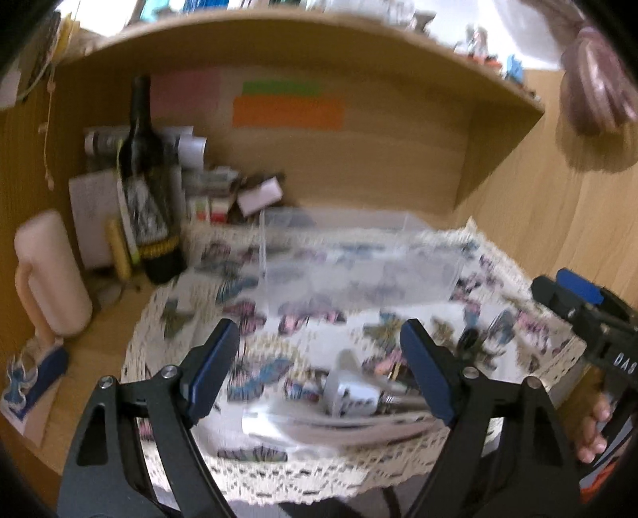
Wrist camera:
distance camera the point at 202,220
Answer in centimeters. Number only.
34.7
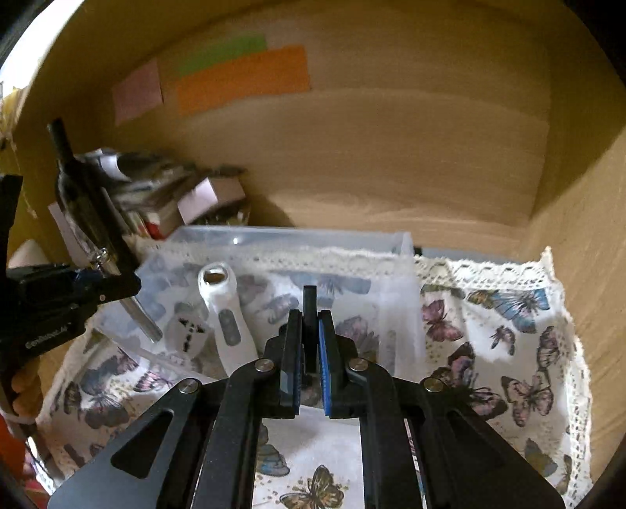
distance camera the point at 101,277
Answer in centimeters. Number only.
13.4
